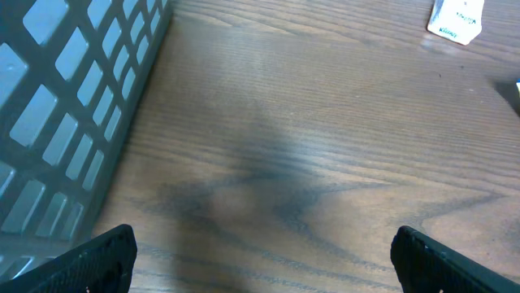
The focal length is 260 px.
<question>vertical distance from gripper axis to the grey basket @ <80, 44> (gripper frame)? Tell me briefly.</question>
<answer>I'd say 0.060 m up.</answer>
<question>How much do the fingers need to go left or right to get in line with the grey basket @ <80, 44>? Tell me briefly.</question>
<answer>Should be 0.100 m left.</answer>
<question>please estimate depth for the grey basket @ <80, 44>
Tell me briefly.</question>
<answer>Estimated at 0.145 m.</answer>
